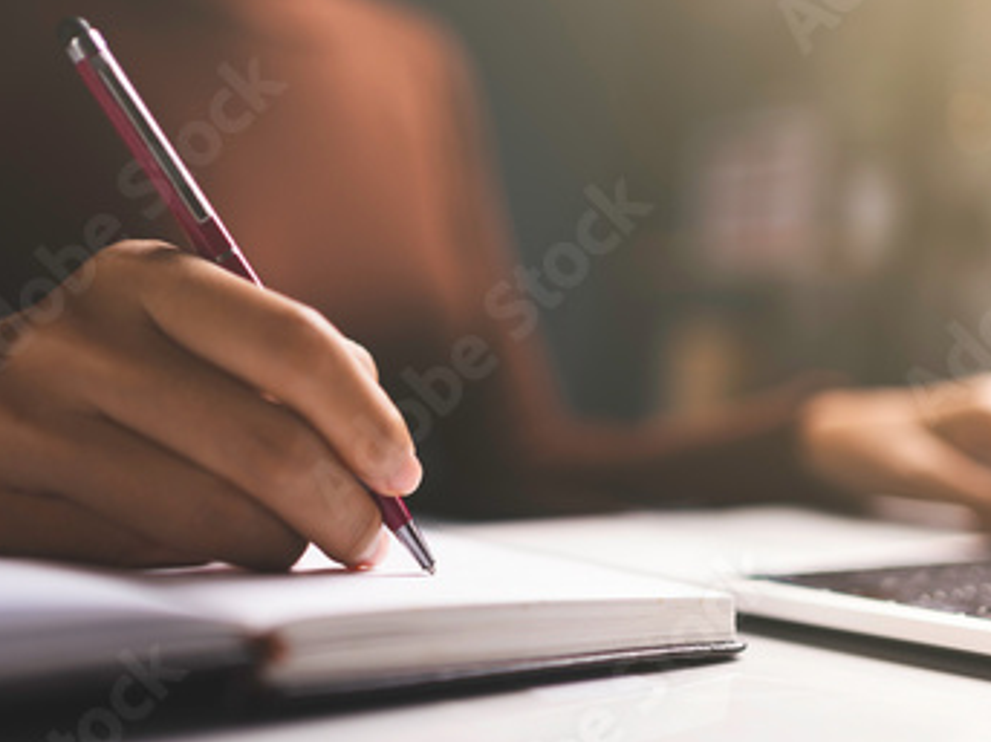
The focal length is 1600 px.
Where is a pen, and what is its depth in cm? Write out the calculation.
Position in the image: (186, 203)
Edges: (65, 24), (429, 573)
Size in the image = sqrt((429 - 65)^2 + (573 - 24)^2) = 659 px
Real size: about 15.2 cm
Depth = focal length * real size / size in the image = 1600 * 15.2 / 659 = 36.9 cm
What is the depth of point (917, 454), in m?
0.636
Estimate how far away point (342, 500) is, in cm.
36.7
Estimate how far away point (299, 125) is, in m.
0.668
